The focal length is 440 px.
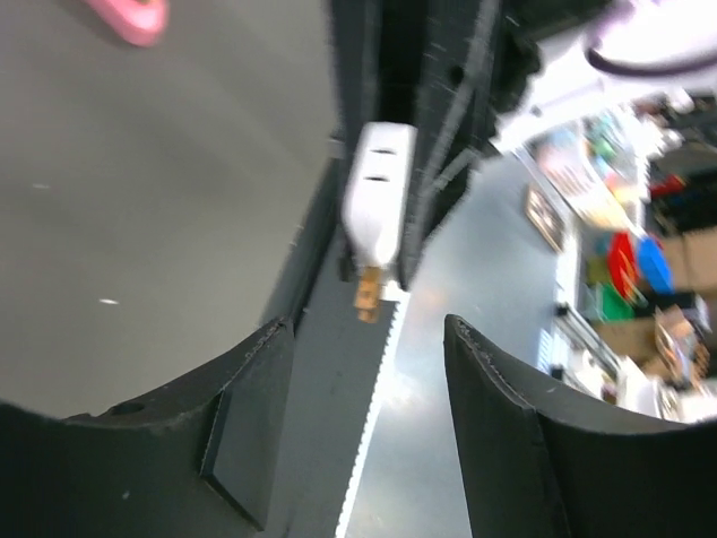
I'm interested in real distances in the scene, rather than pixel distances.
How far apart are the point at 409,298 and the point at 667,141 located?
1146 millimetres

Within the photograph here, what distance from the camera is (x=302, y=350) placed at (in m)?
0.43

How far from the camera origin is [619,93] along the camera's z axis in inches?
15.23

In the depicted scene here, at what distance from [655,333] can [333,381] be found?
8.925 ft

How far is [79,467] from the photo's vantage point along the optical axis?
4.7 cm

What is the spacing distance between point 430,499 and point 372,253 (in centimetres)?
46.0

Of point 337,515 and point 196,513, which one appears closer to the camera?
point 196,513

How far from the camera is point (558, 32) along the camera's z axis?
234mm

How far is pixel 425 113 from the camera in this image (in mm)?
163

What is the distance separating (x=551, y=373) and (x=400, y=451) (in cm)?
39.8

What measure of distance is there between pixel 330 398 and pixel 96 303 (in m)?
0.23

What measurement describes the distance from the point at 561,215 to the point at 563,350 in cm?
27.8

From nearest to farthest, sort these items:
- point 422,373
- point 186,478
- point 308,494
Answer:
1. point 186,478
2. point 308,494
3. point 422,373

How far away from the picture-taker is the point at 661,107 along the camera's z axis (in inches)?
46.94

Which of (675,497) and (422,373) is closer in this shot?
(675,497)

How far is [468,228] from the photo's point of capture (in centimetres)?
66.6

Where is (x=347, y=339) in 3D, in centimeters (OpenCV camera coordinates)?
(-1.1, 7.4, 46.5)

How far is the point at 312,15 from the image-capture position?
20.12 inches

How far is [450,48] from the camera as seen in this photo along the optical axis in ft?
0.53

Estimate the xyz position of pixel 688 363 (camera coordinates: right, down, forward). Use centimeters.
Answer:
(195.4, 56.0, 256.1)

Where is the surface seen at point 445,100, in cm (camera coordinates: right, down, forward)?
(3.2, -6.2, 16.2)

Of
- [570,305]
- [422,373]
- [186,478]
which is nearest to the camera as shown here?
[186,478]

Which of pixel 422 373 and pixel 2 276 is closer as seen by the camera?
pixel 2 276
